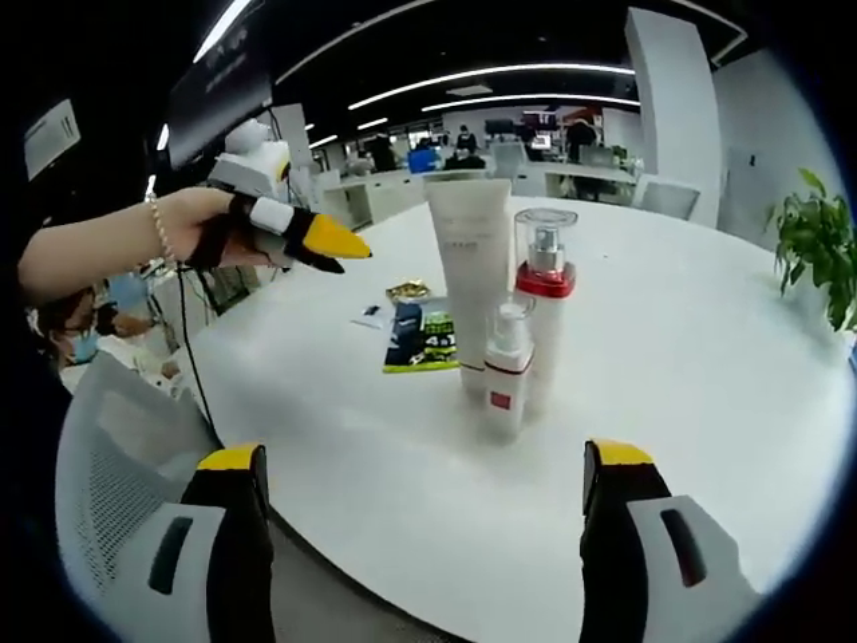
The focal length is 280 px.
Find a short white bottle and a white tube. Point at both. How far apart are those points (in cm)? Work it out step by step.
Short white bottle: at (510, 347), depth: about 16.4 cm
White tube: at (472, 220), depth: about 18.0 cm
Gap across the image: about 8.6 cm
Depth gap = 18.0 - 16.4 = 1.6 cm
Total distance = sqrt(gap across the image^2 + depth gap^2) = sqrt(8.6^2 + 1.6^2) = 8.7 cm
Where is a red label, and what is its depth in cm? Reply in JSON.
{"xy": [501, 401], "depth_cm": 18.9}
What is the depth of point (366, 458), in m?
0.22
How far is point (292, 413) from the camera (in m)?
0.28
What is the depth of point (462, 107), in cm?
402.6
